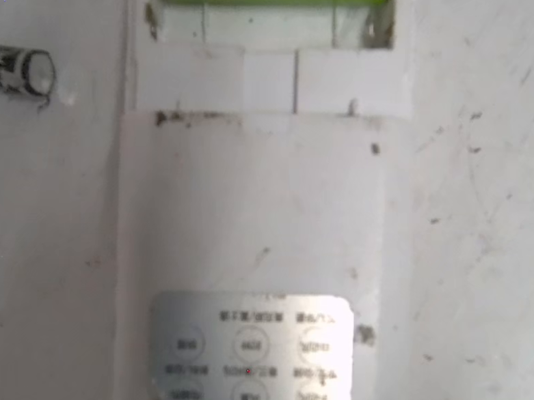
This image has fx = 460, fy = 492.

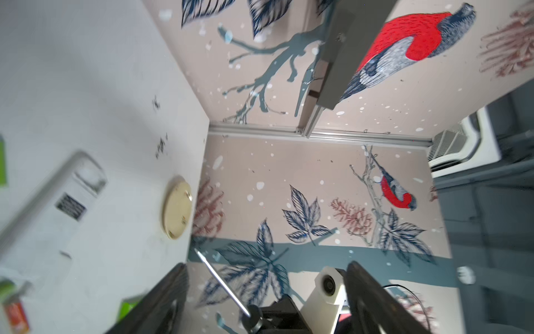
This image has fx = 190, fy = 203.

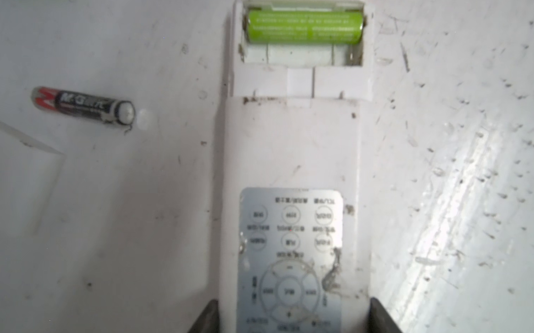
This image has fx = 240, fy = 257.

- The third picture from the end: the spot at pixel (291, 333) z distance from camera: 0.076 m
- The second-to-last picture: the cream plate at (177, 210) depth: 0.528 m
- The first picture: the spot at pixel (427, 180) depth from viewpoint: 0.094 m
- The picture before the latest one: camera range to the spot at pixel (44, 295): 0.225 m
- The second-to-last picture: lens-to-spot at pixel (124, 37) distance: 0.308 m
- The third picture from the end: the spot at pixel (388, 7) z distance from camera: 0.089 m
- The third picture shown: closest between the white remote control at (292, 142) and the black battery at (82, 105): the white remote control
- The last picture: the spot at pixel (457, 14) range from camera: 0.087 m
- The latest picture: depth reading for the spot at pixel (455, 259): 0.084 m
